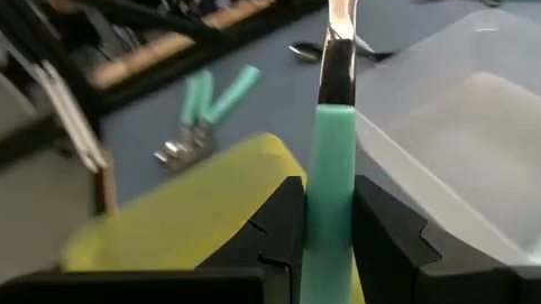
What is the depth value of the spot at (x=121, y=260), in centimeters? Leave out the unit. 31.7
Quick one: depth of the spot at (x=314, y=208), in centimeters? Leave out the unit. 9.6
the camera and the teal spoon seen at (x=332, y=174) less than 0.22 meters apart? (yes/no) Yes
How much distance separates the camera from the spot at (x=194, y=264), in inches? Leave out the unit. 13.0
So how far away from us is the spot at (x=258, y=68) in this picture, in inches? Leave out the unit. 20.8
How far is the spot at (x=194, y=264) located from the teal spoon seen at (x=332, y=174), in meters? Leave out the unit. 0.265
